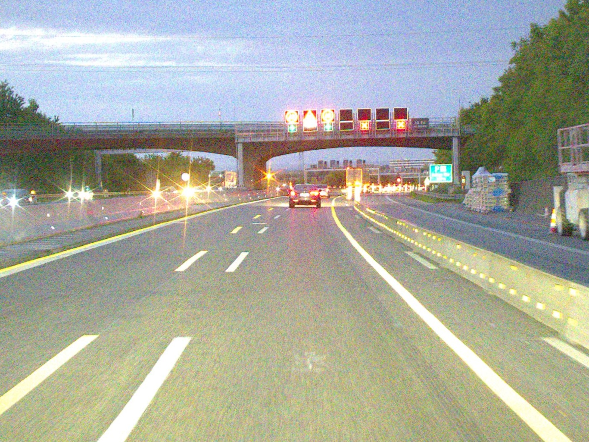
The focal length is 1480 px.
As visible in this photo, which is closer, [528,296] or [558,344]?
[558,344]

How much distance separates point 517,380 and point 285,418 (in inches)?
99.8

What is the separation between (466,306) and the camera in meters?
17.9

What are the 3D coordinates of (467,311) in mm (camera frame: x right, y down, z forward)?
(2018, 1054, 17264)

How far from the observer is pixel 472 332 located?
14929mm

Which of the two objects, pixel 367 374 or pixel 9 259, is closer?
pixel 367 374

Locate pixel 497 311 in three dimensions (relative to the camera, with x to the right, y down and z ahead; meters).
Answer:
(2.37, 1.05, 17.23)

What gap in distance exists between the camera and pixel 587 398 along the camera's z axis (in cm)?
1043

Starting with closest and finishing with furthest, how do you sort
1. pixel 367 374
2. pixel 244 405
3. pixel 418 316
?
pixel 244 405
pixel 367 374
pixel 418 316

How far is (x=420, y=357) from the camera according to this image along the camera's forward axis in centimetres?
1283

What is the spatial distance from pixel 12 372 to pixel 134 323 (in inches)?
157

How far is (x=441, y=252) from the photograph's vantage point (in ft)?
90.0

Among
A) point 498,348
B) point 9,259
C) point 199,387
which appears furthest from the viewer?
point 9,259

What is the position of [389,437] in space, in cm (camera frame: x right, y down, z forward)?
(57, 129, 891)

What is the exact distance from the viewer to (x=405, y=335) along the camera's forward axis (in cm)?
1462

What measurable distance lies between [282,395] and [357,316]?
20.1 feet

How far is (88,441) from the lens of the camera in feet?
28.4

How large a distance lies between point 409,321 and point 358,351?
9.19ft

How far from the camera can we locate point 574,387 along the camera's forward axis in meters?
11.0

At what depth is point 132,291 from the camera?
20.0 meters

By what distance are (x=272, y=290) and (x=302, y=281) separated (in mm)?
1986

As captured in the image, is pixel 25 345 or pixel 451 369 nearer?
pixel 451 369

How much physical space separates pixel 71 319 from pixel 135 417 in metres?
6.76
